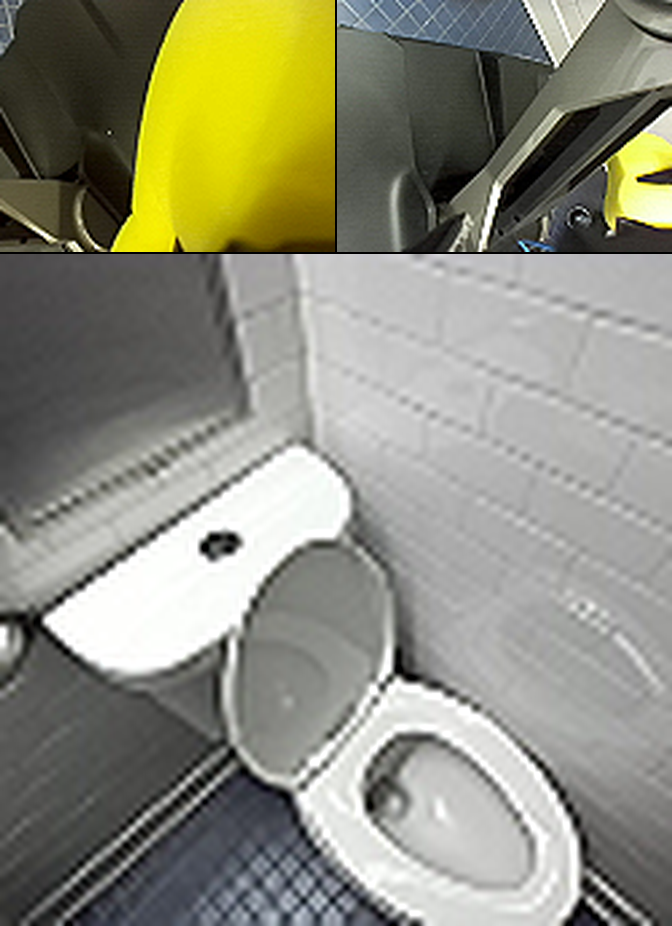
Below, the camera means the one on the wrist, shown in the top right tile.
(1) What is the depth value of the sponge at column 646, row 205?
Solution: 45.5 cm
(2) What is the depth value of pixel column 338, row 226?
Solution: 26.6 cm
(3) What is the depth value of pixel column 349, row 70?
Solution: 28.6 cm
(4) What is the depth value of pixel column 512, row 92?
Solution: 49.7 cm
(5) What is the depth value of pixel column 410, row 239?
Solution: 31.3 cm
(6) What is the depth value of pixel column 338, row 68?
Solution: 27.8 cm
